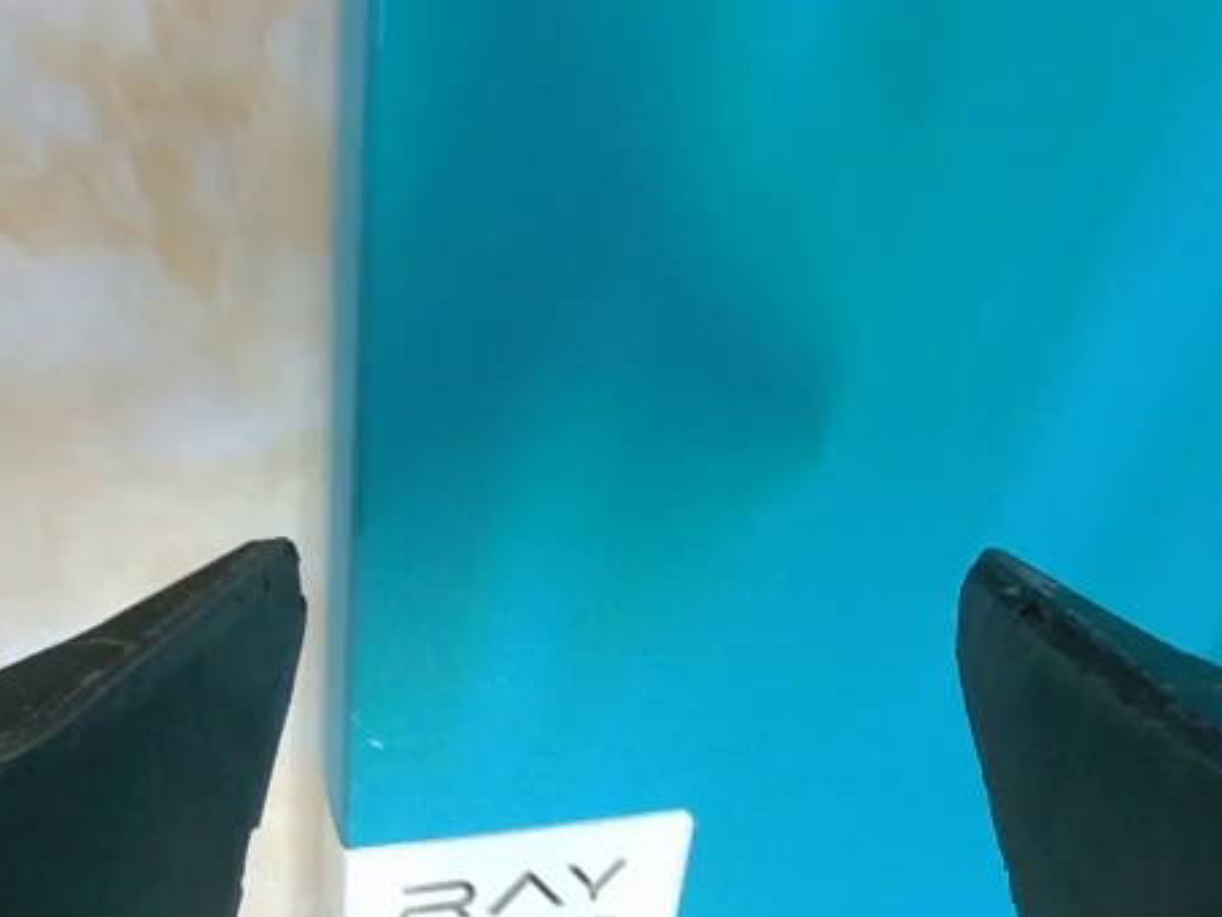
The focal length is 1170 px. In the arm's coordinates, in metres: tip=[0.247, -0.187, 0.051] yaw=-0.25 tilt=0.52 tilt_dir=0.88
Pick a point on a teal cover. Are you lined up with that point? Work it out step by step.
Teal cover: at (1031, 171)
Spot straight below the gripper: (584, 508)
Offset right in the image: about 0.067 m
Offset up in the image: about 0.045 m
Image right, in the arm's axes = (cos(yaw), sin(yaw)) = (cos(-0.25), sin(-0.25)) = (0.969, -0.247)
Image up, in the arm's axes = (-sin(yaw), cos(yaw)) = (0.247, 0.969)
Move = offset right * image right + offset up * image up = 0.067 * (0.969, -0.247) + 0.045 * (0.247, 0.969) = (0.076, 0.027) m
Goal = tip + move = (0.247, -0.187) + (0.076, 0.027) = (0.323, -0.160) m
Length of the move = sqrt(0.076^2 + 0.027^2) = 0.081 m
Lined up (within 0.02 m)? 0.081 >= 0.02, so no
